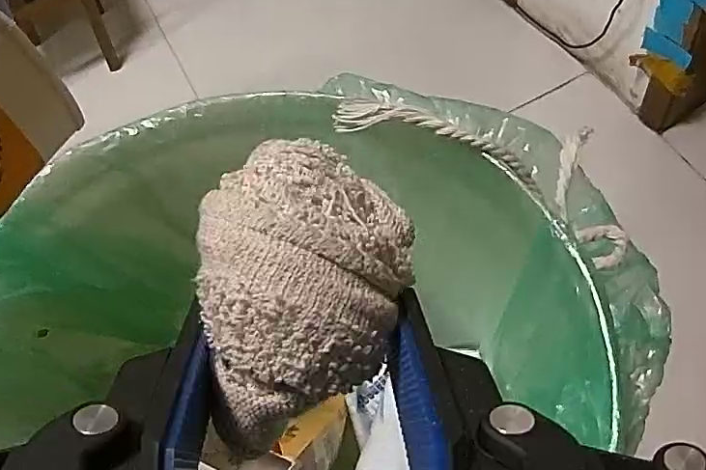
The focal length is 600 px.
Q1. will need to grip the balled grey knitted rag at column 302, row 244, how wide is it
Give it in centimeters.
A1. 3.8

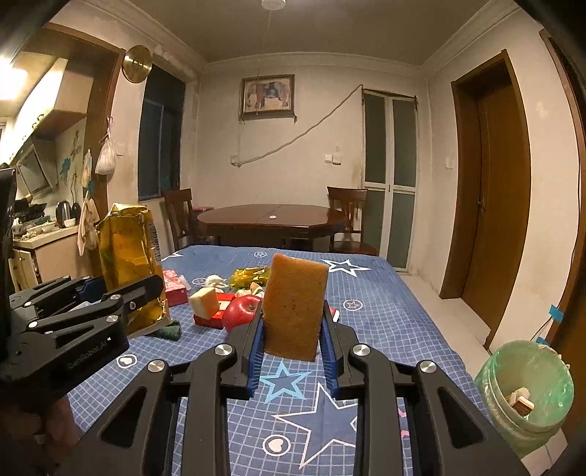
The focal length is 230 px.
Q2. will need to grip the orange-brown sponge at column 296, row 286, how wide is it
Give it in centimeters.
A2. 2.8

